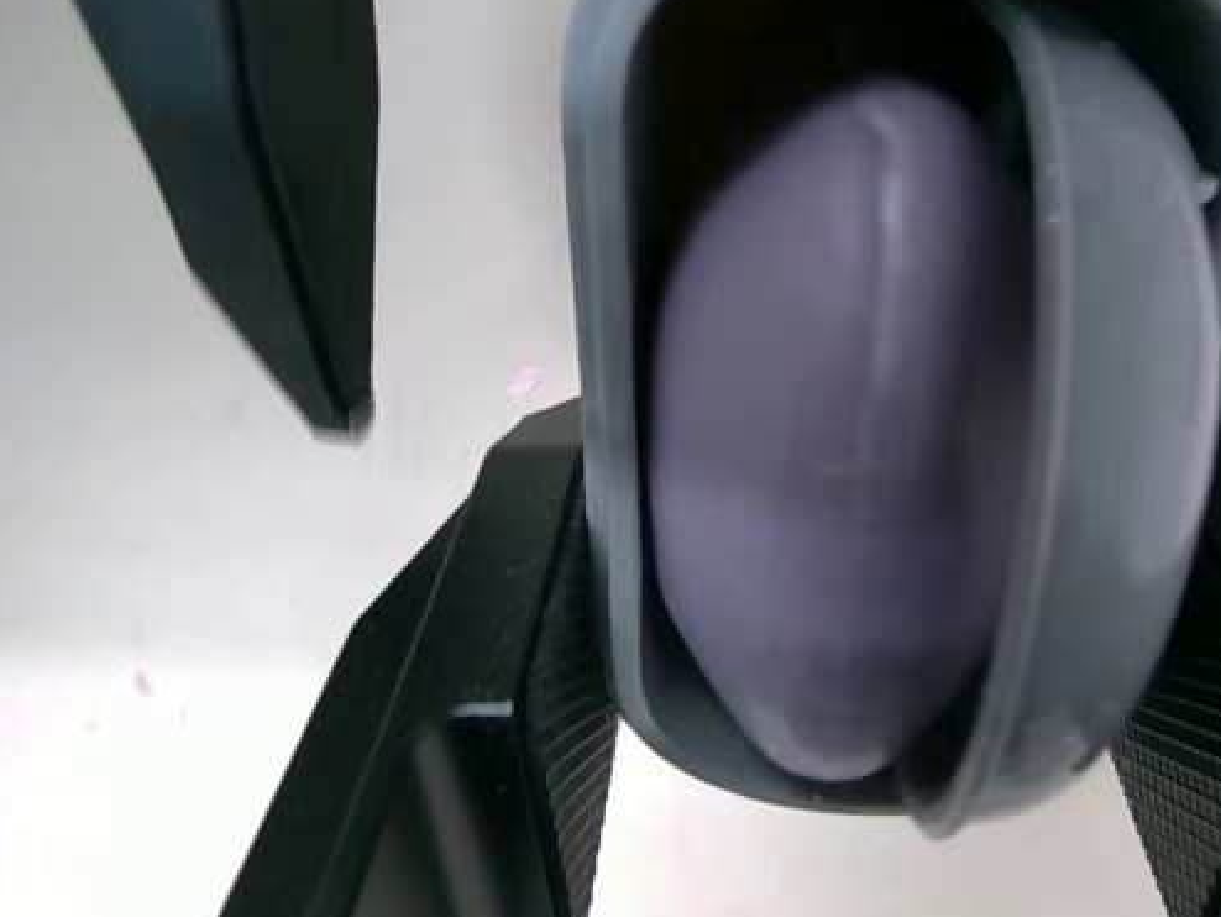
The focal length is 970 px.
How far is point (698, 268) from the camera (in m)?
0.06
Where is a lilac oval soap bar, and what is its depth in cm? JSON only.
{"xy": [839, 391], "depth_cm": 5.3}
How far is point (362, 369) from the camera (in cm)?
6.6
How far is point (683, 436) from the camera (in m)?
0.06
